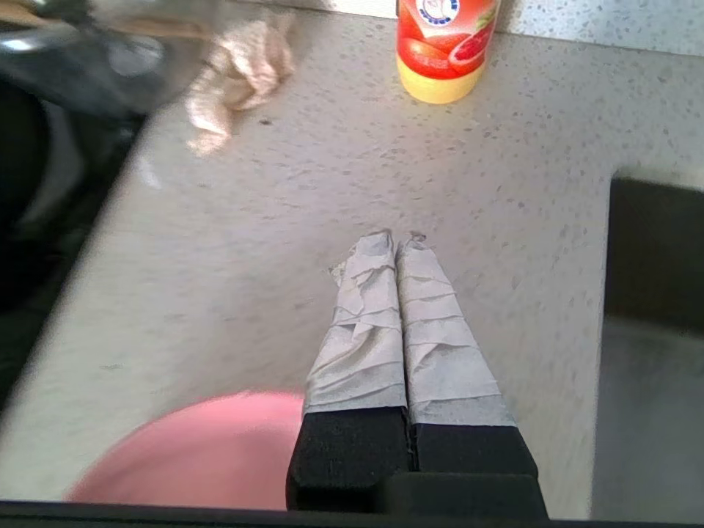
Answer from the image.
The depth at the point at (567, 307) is 0.233 m.
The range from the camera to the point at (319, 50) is 0.324 m.
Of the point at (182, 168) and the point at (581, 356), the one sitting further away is the point at (182, 168).
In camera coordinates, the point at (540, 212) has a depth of 0.261 m.
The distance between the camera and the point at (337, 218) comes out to 0.263 m.
